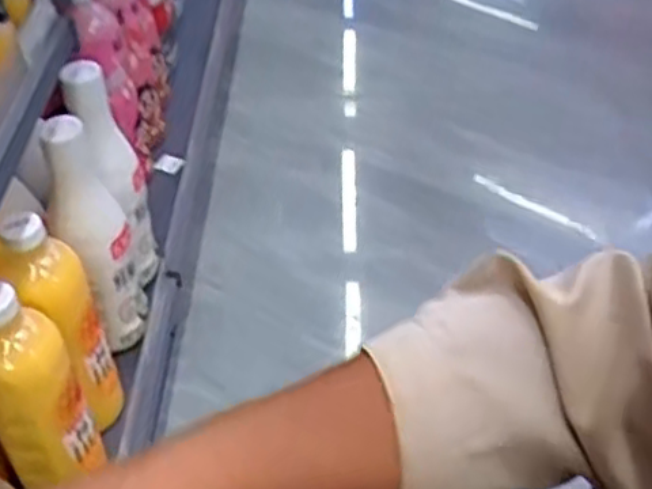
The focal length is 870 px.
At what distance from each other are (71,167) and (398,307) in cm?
63.3

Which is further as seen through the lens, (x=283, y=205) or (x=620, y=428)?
(x=283, y=205)

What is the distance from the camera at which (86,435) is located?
2.709ft

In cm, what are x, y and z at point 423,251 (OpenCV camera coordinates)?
(14.3, 1.1, 129.6)

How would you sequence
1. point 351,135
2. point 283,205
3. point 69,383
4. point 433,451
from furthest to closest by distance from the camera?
1. point 351,135
2. point 283,205
3. point 69,383
4. point 433,451

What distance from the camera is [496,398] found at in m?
0.369

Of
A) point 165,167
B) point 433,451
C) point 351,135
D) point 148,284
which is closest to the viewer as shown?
point 433,451

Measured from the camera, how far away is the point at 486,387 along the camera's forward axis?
0.370 meters

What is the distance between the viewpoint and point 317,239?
1.306m

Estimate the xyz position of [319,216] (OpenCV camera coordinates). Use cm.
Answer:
(-0.9, -4.3, 134.4)

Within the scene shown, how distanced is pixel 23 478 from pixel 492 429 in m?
0.605

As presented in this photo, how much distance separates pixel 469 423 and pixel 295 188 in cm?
107.7

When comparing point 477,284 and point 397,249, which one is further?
point 397,249

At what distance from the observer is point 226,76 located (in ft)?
5.221

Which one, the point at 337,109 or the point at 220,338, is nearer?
the point at 220,338

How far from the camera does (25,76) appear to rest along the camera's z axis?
2.530 feet

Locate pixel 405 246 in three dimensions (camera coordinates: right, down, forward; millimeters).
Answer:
(118, 3, 1298)

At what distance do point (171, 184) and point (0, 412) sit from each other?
550 mm

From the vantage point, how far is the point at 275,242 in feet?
4.393

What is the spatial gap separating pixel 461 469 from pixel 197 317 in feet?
3.105

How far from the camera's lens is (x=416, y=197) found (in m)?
1.467

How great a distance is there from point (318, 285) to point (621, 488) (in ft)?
2.840

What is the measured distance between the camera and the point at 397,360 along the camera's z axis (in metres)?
0.371
